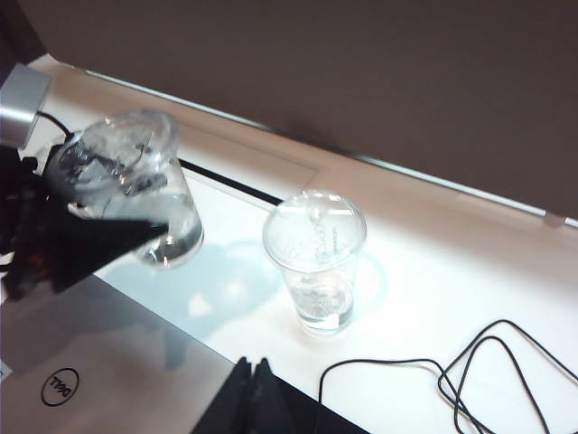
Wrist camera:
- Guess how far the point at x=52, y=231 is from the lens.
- 27.9 cm.
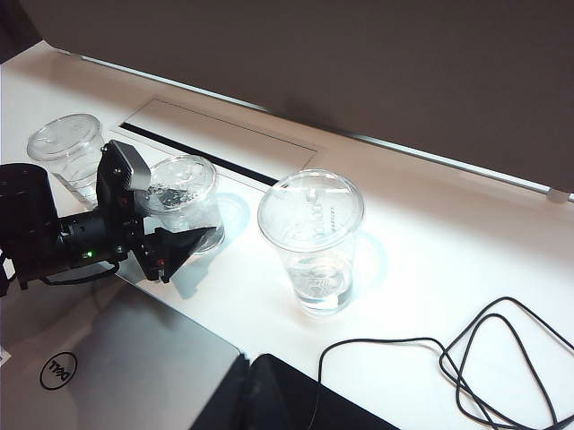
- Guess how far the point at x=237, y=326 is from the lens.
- 46.1 cm.
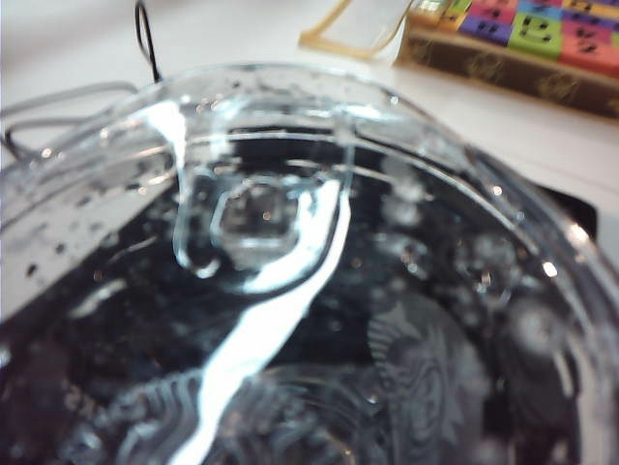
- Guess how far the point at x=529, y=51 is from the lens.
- 46.6 cm.
